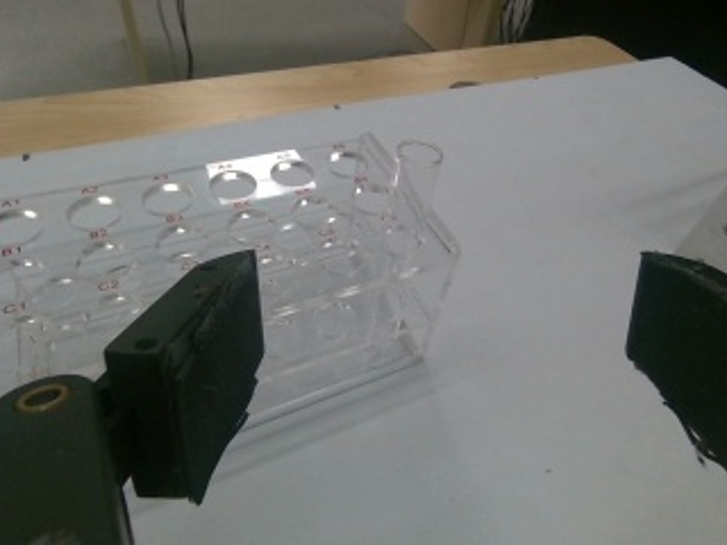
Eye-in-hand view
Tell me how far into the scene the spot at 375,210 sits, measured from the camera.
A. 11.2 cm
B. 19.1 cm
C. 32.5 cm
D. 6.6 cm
B.
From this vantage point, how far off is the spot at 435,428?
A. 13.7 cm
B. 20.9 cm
B.
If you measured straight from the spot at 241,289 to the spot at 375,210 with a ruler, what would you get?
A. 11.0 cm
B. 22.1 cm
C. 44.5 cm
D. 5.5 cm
A.
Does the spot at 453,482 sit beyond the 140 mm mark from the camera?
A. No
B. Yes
B.
